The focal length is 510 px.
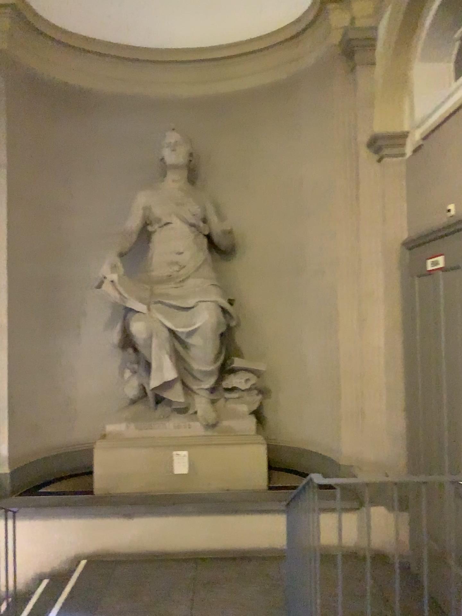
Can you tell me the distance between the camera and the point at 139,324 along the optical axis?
477cm

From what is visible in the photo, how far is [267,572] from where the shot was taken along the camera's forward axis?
4.25 meters

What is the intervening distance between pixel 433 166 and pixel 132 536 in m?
3.99

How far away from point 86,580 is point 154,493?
91 cm

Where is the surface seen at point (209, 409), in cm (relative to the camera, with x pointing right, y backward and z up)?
(-20, -497, -105)

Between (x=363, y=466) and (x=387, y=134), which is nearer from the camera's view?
(x=387, y=134)

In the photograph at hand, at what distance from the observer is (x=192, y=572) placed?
4.28m

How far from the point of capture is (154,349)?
4.73 m

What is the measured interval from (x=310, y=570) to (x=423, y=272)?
8.02ft

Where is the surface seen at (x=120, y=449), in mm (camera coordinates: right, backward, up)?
(-1019, -4758, -1381)

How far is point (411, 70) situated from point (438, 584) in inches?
159

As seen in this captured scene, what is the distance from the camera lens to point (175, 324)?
15.5ft

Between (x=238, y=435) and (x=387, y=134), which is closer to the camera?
(x=387, y=134)

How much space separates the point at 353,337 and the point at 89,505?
2.81 m

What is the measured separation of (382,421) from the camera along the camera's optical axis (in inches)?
183

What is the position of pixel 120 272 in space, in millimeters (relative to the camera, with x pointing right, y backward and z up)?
(-1040, -4859, 279)

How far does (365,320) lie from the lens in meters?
4.76

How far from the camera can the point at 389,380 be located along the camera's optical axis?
4586 mm

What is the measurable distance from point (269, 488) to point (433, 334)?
2.29 m

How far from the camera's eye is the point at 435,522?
11.6 feet
